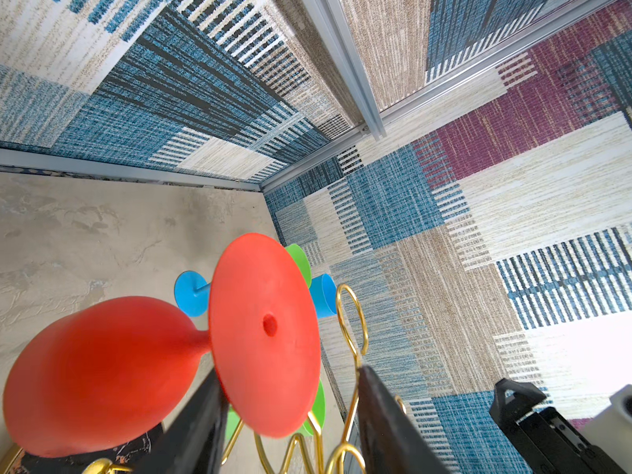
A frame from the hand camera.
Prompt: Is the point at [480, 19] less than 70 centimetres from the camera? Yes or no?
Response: yes

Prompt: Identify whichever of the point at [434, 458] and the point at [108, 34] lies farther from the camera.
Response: the point at [108, 34]

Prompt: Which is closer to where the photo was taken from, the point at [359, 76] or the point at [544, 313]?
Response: the point at [359, 76]

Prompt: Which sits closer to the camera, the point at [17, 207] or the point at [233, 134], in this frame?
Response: the point at [17, 207]

